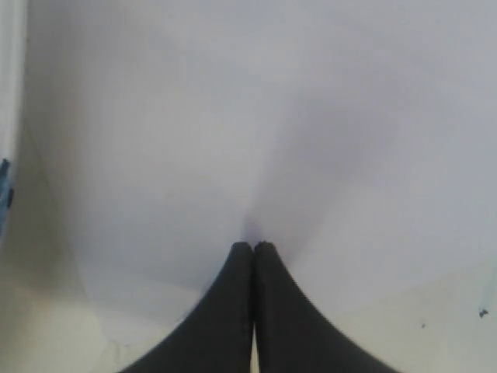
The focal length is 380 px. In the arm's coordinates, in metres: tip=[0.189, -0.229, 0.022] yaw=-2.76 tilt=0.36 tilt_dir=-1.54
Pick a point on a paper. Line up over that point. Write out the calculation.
Paper: at (324, 130)
Spot straight below the gripper: (249, 267)
Offset right in the picture ≈ 0.025 m
Offset up in the picture ≈ 0.045 m
Picture right, in the arm's axes = (cos(yaw), sin(yaw)) = (cos(-2.76), sin(-2.76)) = (-0.928, -0.372)
Picture up, in the arm's axes = (-sin(yaw), cos(yaw)) = (0.372, -0.928)
Move = offset right · picture right + offset up · picture up = 0.025 · (-0.928, -0.372) + 0.045 · (0.372, -0.928) = (-0.006, -0.051) m
Target = tip + move = (0.189, -0.229) + (-0.006, -0.051) = (0.183, -0.280) m
Length of the move = √((-0.006)² + (-0.051)²) = 0.051 m
Lined up before the move (within 0.02 m)? 0.051 ≥ 0.02, so no
